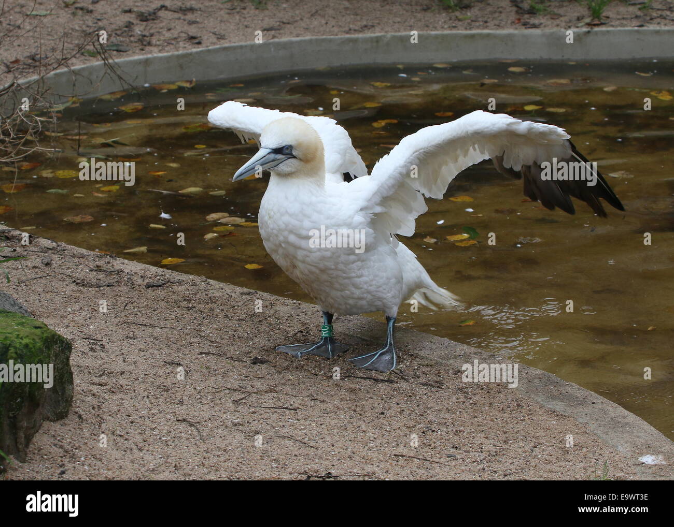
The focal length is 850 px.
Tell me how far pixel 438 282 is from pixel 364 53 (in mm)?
5530

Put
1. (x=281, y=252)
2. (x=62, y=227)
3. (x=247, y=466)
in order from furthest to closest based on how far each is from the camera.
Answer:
(x=62, y=227) > (x=281, y=252) > (x=247, y=466)

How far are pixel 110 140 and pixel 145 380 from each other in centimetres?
448

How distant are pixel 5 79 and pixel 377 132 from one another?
3955mm

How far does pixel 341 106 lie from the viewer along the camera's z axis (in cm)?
868

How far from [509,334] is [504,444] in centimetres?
144

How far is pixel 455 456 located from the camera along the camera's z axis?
11.0ft

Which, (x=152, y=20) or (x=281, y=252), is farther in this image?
(x=152, y=20)

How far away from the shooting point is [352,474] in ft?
10.2

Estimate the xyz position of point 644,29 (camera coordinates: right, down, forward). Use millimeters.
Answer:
(3634, -2769, 10078)

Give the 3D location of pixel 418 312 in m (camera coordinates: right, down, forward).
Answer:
(0.50, 0.30, 5.22)

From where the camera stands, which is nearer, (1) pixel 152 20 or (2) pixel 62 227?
(2) pixel 62 227

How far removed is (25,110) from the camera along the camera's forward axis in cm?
510

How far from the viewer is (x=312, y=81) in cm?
964

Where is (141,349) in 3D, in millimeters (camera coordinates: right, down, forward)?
(-925, 409, 4039)

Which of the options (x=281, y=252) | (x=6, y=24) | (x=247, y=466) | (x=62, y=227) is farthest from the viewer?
(x=6, y=24)

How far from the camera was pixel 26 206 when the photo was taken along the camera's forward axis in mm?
6398

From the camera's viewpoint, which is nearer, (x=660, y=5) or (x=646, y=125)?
(x=646, y=125)

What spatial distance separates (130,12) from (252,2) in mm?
1629

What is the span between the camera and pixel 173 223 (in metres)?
6.23

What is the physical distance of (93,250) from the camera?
5.75 m

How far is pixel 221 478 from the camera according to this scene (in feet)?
9.80

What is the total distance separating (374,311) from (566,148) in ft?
4.15
